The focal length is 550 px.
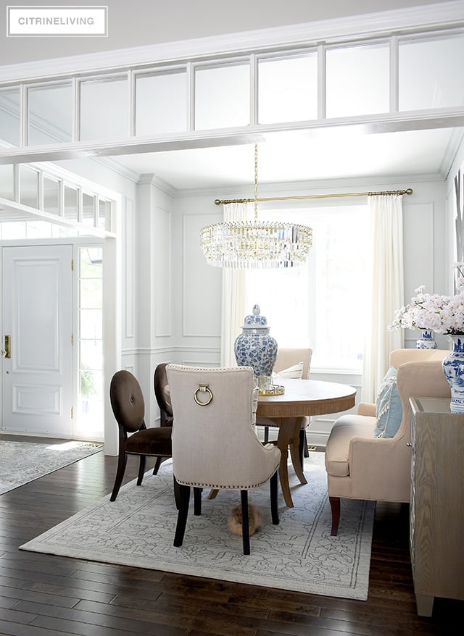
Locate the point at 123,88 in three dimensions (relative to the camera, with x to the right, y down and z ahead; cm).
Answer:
(-61, -130, 310)

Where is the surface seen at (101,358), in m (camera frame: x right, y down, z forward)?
(-1.42, 0.44, 5.93)

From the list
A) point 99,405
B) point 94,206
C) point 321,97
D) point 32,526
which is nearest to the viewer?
point 321,97

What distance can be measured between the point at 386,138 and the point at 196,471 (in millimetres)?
3148

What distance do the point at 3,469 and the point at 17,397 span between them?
1728mm

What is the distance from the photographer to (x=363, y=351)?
5.66 m

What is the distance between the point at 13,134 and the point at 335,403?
2.85m

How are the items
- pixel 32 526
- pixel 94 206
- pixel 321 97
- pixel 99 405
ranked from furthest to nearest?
1. pixel 99 405
2. pixel 94 206
3. pixel 32 526
4. pixel 321 97

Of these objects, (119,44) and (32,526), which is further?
(32,526)

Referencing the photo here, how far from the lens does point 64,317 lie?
6105mm

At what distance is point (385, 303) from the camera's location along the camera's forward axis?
5.63 metres

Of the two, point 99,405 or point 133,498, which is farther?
point 99,405

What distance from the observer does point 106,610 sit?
2451 millimetres

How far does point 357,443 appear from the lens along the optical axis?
10.5 ft

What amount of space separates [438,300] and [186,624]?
72.6 inches

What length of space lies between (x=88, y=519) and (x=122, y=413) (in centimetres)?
72

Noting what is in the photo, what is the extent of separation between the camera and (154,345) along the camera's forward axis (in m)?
5.89

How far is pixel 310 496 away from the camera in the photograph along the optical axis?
405 cm

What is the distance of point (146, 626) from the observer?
7.61 feet

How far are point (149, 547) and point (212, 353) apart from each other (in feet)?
11.0

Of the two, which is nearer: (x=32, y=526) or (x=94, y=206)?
(x=32, y=526)

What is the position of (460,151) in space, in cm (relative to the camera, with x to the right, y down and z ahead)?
(186, -135, 445)

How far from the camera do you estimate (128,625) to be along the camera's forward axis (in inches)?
91.8
